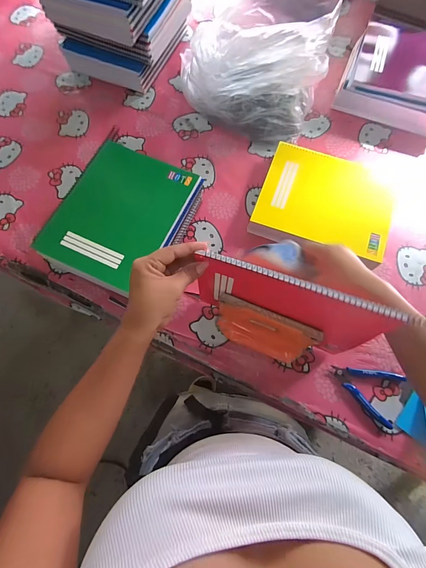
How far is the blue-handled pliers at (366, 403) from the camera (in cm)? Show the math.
Edges: (334, 376), (403, 376)
Real size across the line of sight: about 11.5 cm
Apparent size = 403 - 334 = 69 px
Focal length: about 300 px
Depth = focal length * real size / apparent size = 300 * 11.5 / 69 = 50.0 cm
